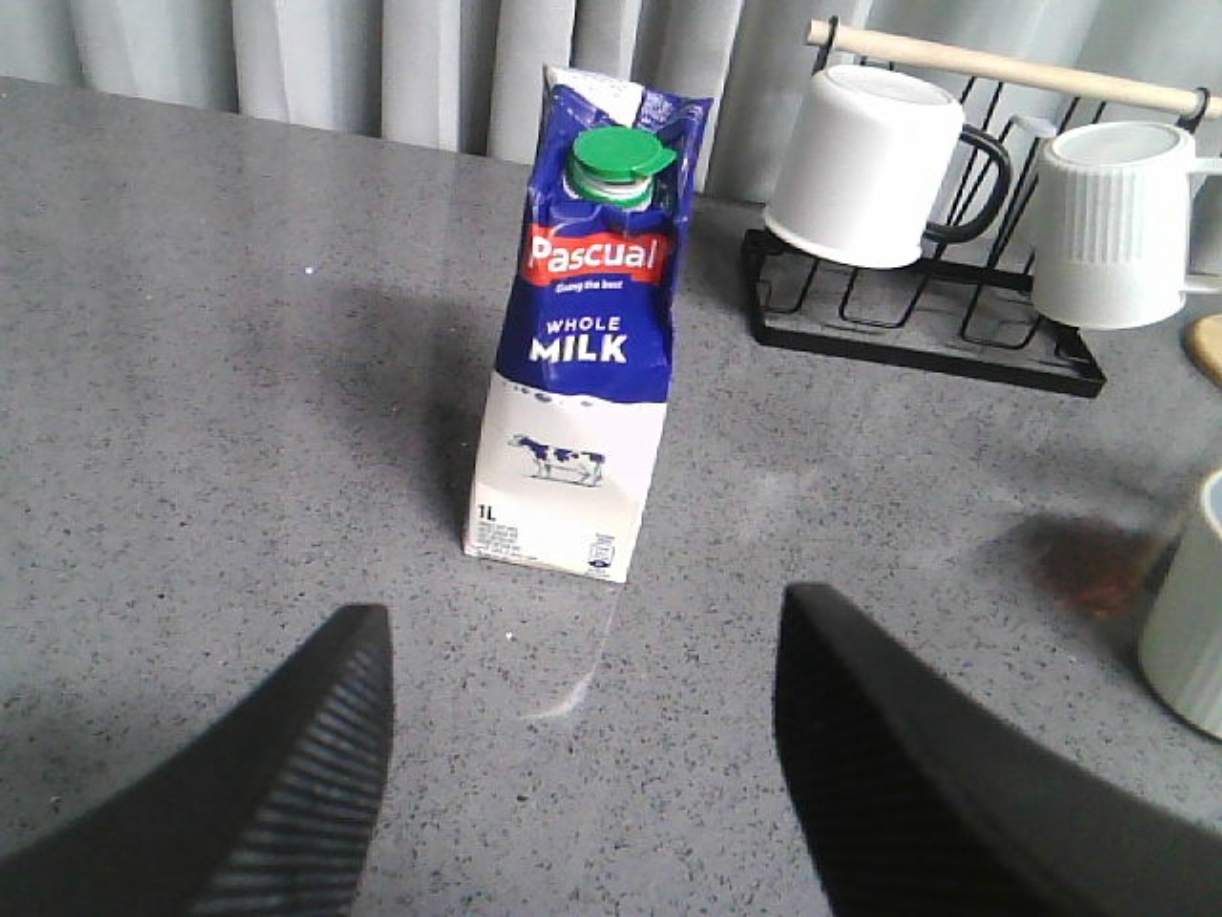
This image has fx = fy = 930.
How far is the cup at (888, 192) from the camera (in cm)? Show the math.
True span: about 10.5 cm
Endpoints: (863, 266), (928, 82)
Span in pixels = sqrt((928 - 863)^2 + (266 - 82)^2) = 195 px
Distance from the camera = focal length * true span / span in pixels = 930 * 10.5 / 195 = 50.1 cm
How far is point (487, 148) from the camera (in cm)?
74.7
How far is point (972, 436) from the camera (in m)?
0.562
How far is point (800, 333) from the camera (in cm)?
59.9
